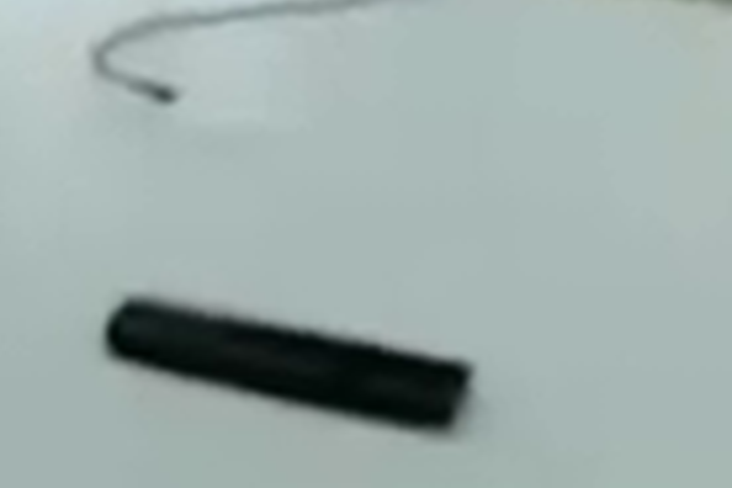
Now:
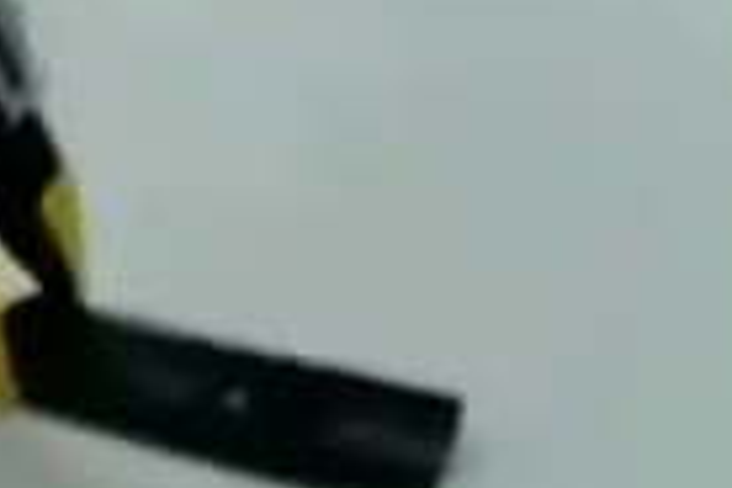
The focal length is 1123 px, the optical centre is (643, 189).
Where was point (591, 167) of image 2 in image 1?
[492, 345]
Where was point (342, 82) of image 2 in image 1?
[250, 265]
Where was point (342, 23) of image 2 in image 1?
[250, 207]
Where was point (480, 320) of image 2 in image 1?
out of view
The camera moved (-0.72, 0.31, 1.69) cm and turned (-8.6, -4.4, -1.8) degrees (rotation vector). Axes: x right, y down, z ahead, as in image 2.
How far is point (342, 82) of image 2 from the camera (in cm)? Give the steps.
Match in image 1: (250, 265)
Lens distortion: too large to triangulate
Depth: about 49.7 cm
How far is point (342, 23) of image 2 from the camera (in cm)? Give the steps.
Match in image 1: (250, 207)
Lens distortion: too large to triangulate
Depth: about 54.7 cm
